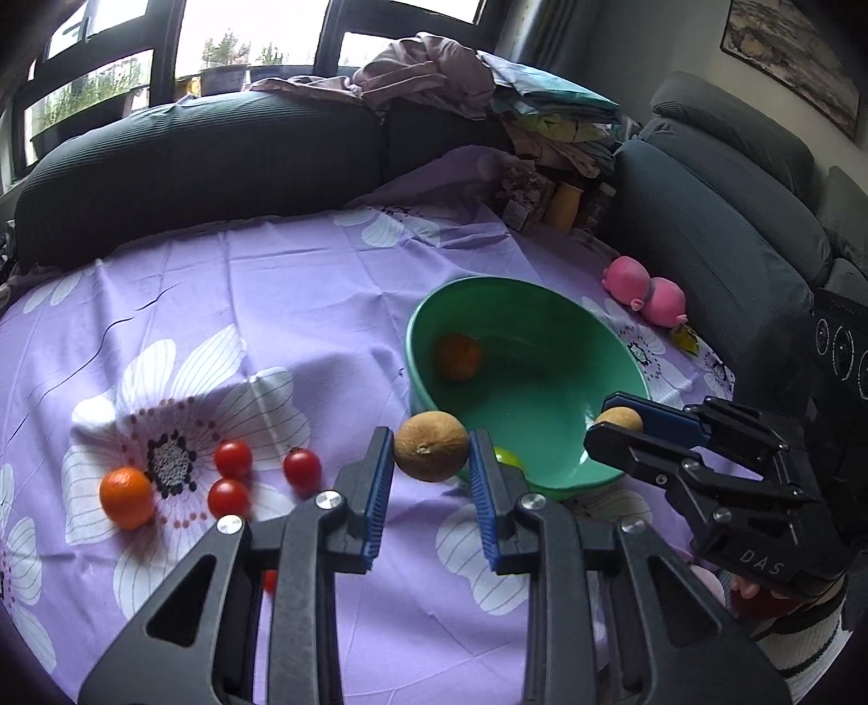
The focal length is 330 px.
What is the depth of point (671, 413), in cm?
12.9
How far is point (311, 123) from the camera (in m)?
0.423
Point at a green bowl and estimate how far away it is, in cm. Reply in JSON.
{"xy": [542, 303], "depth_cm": 31.3}
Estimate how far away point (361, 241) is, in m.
0.431
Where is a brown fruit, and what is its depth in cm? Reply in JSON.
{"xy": [431, 446], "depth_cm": 10.8}
